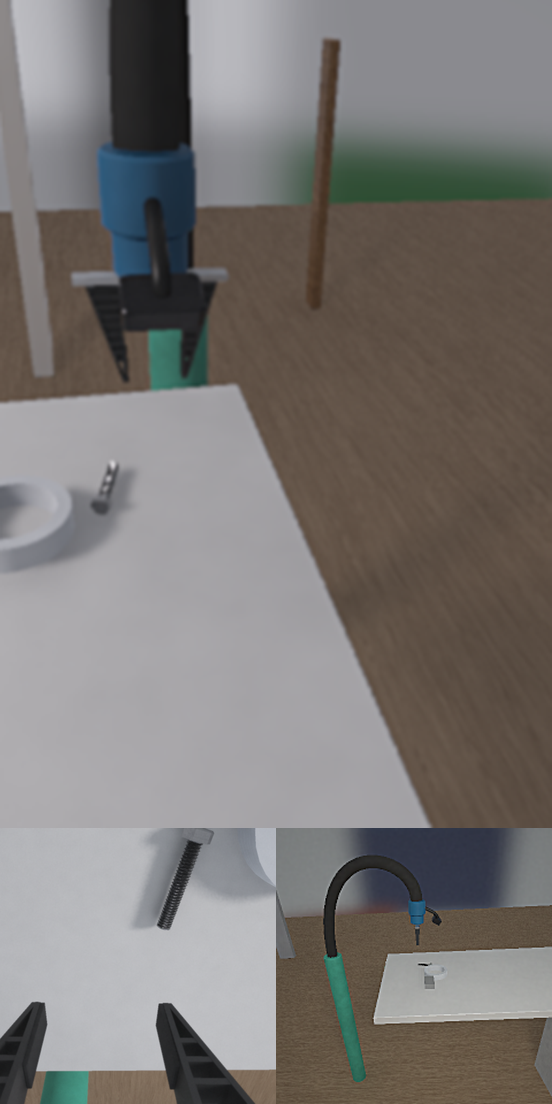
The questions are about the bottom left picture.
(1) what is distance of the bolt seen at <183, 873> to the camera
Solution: Around 18.2 cm.
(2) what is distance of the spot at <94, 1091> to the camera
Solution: Around 172.6 cm.
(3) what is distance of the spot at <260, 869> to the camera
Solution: Around 17.8 cm.
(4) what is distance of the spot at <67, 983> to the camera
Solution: Around 22.8 cm.
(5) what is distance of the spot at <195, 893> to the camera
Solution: Around 20.1 cm.
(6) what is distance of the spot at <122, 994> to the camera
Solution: Around 23.9 cm.
